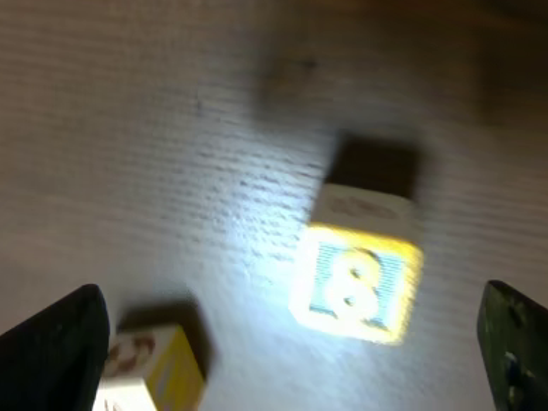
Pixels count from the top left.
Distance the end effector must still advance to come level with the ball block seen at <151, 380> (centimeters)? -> 3.3 cm from the fingertips.
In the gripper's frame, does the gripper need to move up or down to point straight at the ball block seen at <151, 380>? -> It's down in the gripper's frame.
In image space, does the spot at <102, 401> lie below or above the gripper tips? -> In the picture, the spot at <102, 401> is below the gripper tips.
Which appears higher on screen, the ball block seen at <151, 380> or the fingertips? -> In the picture, the fingertips appear higher than the ball block seen at <151, 380>.
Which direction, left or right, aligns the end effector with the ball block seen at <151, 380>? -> For the ball block seen at <151, 380>, it's left.
